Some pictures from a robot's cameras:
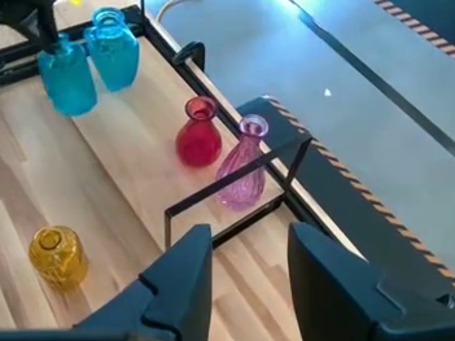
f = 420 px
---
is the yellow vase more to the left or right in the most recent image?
left
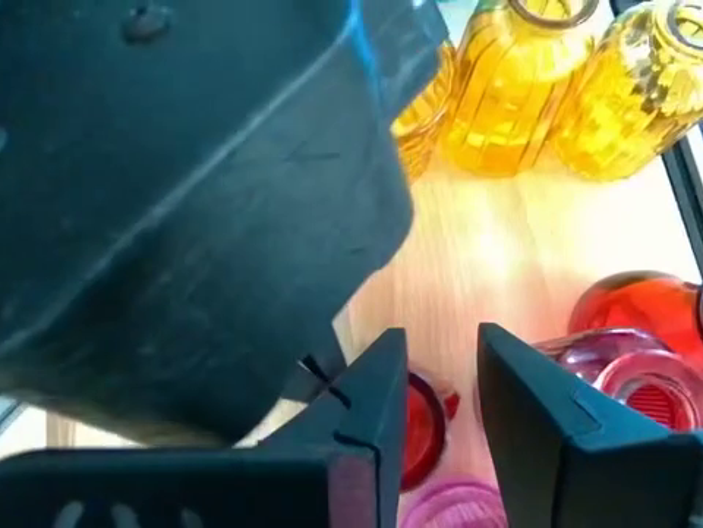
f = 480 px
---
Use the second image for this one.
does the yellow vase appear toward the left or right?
right
